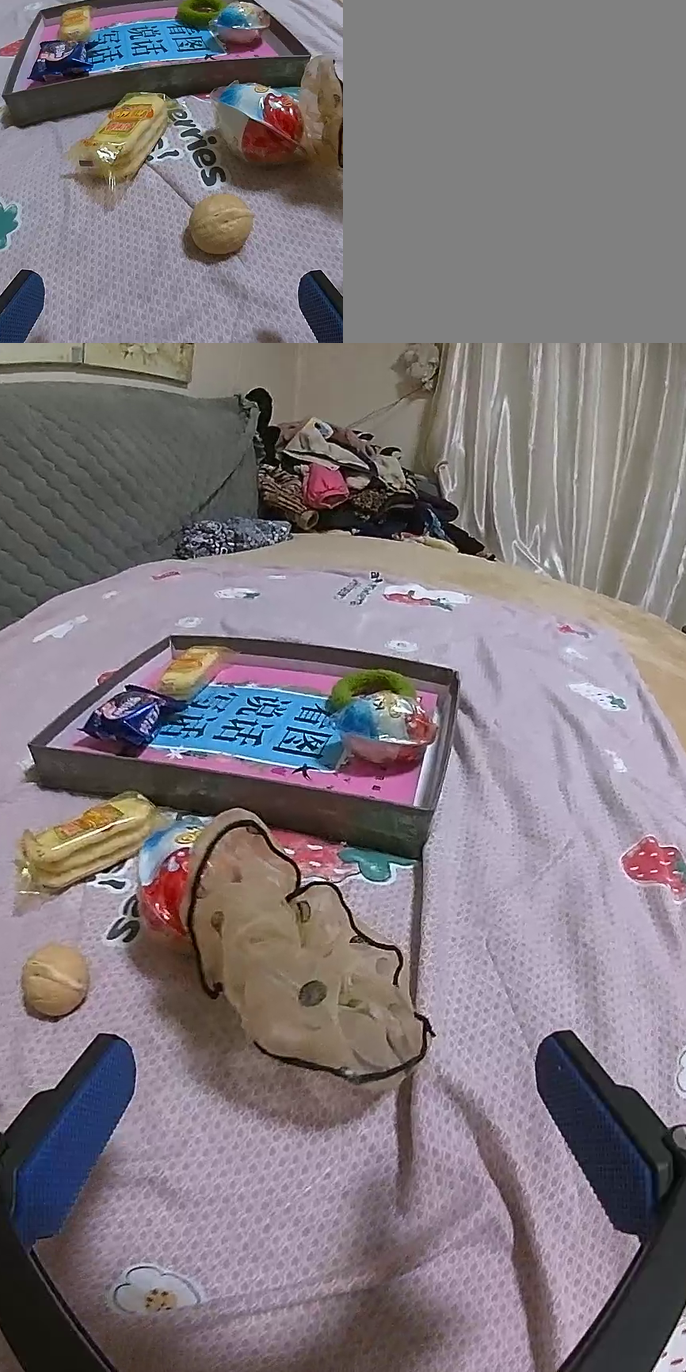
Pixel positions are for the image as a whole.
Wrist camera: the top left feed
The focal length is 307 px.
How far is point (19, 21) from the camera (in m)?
0.409
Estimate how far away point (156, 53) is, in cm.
31.8
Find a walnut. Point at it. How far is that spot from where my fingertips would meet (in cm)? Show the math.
Where the fingertips would meet: at (173, 264), depth: about 13.1 cm
Walnut: at (221, 224), depth: about 15.5 cm
Forward = object depth - fingertip depth = 15.5 - 13.1 = 2.4 cm
Right of the fingertips: about 2.5 cm
Down from the fingertips: about -1.4 cm
Straight-line distance = sqrt(forward^2 + right^2 + down^2) = sqrt(2.4^2 + 2.5^2 + (-1.4)^2) = 3.7 cm
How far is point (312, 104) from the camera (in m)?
0.166
